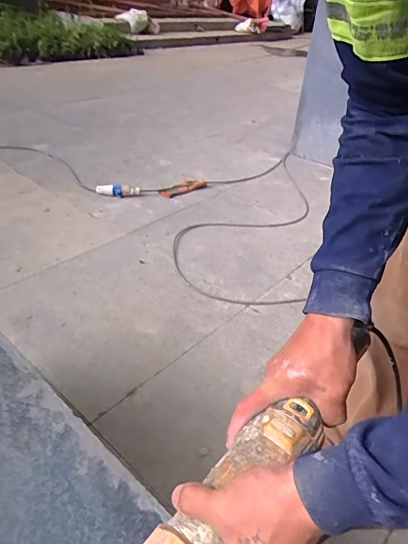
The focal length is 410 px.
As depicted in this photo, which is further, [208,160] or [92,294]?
[208,160]

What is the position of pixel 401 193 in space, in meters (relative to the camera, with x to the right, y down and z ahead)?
(0.174, -0.069, 0.366)

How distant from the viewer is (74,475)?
43.7cm

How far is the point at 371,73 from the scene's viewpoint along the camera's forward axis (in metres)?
0.338

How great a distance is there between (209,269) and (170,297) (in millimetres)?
199

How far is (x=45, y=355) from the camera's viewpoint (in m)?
1.070

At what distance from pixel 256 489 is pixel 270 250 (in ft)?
4.217

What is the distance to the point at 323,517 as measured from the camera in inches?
11.03

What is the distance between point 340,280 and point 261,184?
1645mm

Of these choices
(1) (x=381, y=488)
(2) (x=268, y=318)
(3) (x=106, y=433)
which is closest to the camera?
(1) (x=381, y=488)

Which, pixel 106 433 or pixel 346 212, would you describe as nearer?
pixel 346 212

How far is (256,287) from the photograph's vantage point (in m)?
1.364

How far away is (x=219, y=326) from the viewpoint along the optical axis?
47.67 inches

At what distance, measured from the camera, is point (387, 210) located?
1.205 feet

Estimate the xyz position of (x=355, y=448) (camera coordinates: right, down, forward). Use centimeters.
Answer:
(10.1, 11.8, 27.8)

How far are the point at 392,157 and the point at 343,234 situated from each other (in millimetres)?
78

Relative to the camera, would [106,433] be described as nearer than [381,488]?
No

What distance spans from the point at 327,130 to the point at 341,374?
7.052ft

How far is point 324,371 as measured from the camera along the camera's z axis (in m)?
0.359

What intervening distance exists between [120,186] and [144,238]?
0.374 m

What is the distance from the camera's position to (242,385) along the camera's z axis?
1.040 metres

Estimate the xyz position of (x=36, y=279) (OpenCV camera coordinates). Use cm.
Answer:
(-54.2, 2.4, 133.6)

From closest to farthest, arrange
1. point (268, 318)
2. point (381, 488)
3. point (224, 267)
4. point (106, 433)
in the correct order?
point (381, 488), point (106, 433), point (268, 318), point (224, 267)
